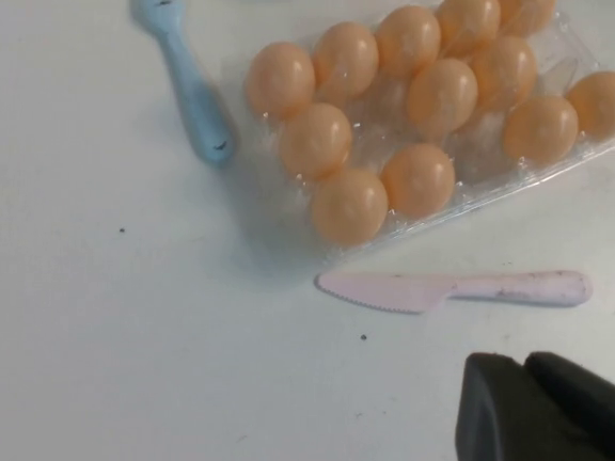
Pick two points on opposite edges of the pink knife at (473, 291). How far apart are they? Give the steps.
Physical span ≈ 16.6 cm
Endpoints: (326, 292), (592, 291)
Apparent span = √((592 - 326)² + (292 - 291)²) = 266 px
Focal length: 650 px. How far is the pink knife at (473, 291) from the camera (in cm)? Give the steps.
Depth = focal length × physical span / apparent span = 650 × 16.6 / 266 = 40.6 cm
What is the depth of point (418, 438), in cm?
37.3
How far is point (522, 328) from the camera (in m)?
0.404
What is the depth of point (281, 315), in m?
0.399
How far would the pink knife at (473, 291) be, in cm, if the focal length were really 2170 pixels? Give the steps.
Depth = focal length × physical span / apparent span = 2170 × 16.6 / 266 = 135.4 cm
